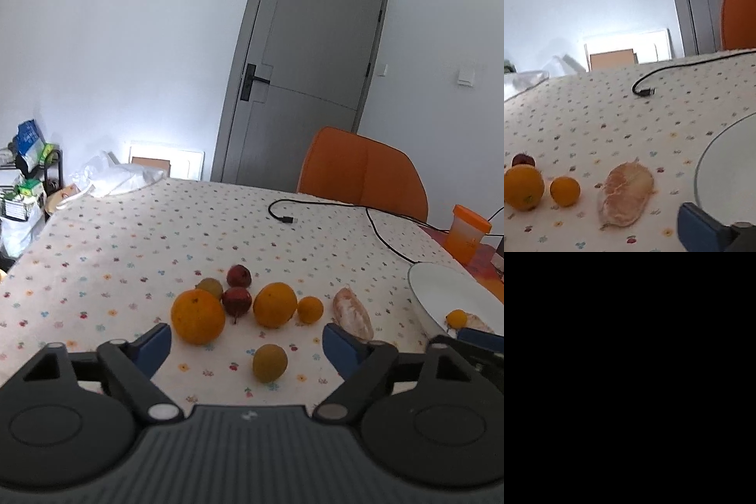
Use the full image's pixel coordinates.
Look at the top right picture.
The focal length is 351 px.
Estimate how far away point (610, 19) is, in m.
1.789
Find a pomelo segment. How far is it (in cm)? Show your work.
Position in the image: (625, 195)
Edge pixels: (602, 185), (645, 208)
Apparent size = sqrt((645 - 602)^2 + (208 - 185)^2) = 49 px
Physical size ≈ 3.7 cm
Distance from the camera = focal length * physical size / apparent size = 351 * 3.7 / 49 = 26.5 cm
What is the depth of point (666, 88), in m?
0.472
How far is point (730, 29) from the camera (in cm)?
66.3
